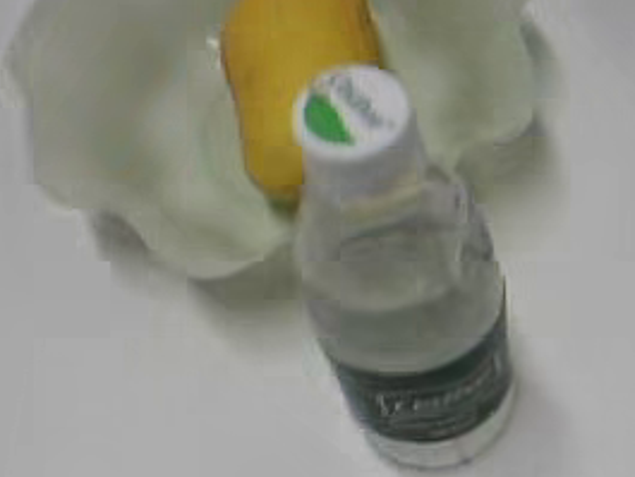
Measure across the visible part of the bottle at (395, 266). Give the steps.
Actual span ≈ 5.7 cm
Edge pixels: (305, 297), (487, 236)
Span in pixels = sqrt((487 - 305)^2 + (297 - 236)^2) = 192 px
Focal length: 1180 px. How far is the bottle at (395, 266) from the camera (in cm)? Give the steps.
Depth = focal length * actual span / span in pixels = 1180 * 5.7 / 192 = 35.0 cm
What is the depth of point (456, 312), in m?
0.355
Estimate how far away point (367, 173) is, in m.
0.297
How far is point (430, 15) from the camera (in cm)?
51.4
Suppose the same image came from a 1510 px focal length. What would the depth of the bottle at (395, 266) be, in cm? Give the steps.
Depth = focal length * actual span / span in pixels = 1510 * 5.7 / 192 = 44.8 cm
